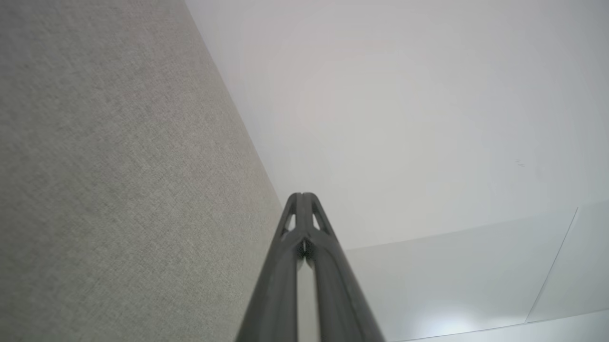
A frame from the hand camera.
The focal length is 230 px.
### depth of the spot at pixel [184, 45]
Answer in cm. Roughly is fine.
28cm or so.

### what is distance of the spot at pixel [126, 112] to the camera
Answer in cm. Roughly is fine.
I'd say 18cm.

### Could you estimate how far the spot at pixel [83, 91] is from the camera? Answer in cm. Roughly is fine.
It's 15cm away.

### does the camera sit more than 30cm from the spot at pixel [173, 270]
no

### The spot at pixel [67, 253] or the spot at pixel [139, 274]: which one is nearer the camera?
The spot at pixel [67, 253] is closer to the camera.

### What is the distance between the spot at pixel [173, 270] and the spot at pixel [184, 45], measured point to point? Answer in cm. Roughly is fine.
Roughly 25cm.

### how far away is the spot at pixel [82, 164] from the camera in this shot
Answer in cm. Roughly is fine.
Estimated at 14cm.

